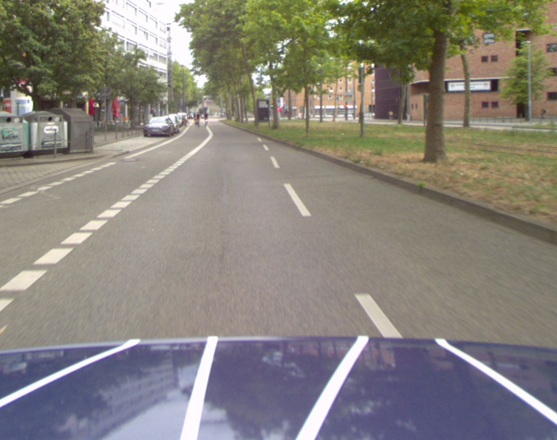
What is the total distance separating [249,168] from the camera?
1430cm

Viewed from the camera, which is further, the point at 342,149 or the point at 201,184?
the point at 342,149

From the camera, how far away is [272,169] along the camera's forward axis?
14039mm

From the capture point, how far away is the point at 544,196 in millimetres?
8534

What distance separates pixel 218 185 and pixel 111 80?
3216 cm

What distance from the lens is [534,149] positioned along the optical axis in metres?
19.0

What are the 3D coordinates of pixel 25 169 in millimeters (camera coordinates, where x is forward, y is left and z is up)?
(13237, 8110, 1486)

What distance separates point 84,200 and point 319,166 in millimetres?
7948

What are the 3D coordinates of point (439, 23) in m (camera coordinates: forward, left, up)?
(8.87, -3.22, 3.95)

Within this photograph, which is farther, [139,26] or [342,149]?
[139,26]

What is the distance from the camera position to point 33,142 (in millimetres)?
14209

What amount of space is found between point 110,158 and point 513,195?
1323 cm

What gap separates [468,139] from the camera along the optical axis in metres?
24.6

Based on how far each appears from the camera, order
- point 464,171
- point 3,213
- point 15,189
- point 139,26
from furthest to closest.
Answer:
point 139,26, point 464,171, point 15,189, point 3,213

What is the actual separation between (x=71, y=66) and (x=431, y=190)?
16771 mm

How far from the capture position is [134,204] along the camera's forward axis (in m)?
8.36

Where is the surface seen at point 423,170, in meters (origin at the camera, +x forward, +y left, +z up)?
(11.61, -3.48, 1.29)

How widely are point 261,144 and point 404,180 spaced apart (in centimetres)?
1579

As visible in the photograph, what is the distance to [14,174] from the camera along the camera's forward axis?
1219 centimetres

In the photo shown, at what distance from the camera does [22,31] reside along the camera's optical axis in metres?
13.9

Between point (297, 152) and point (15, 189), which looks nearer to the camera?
point (15, 189)

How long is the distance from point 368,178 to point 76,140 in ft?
36.7

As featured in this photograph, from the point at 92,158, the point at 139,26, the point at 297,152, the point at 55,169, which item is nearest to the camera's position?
the point at 55,169
